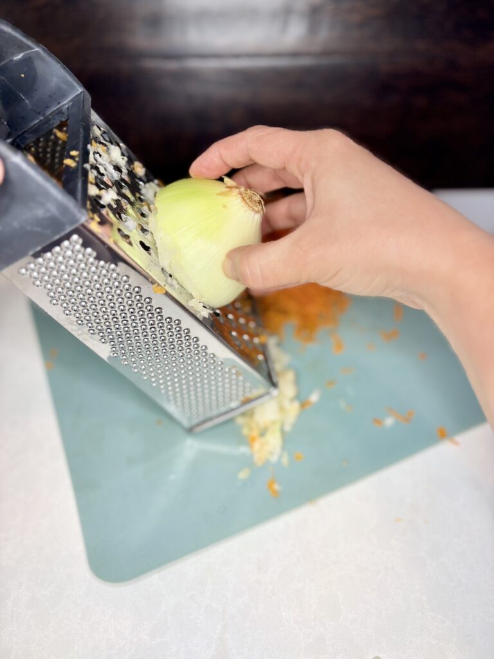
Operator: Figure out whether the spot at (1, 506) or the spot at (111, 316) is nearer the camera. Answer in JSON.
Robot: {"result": "spot at (111, 316)"}
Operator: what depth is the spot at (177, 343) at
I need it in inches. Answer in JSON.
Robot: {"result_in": 22.0}
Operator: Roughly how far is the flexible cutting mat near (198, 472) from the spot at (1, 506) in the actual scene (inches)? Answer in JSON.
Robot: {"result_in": 5.3}
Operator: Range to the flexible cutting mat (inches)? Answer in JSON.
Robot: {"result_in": 25.2}
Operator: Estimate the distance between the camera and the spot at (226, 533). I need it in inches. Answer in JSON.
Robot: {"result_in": 23.9}
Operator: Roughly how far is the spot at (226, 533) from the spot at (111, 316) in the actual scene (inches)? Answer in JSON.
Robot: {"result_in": 7.0}
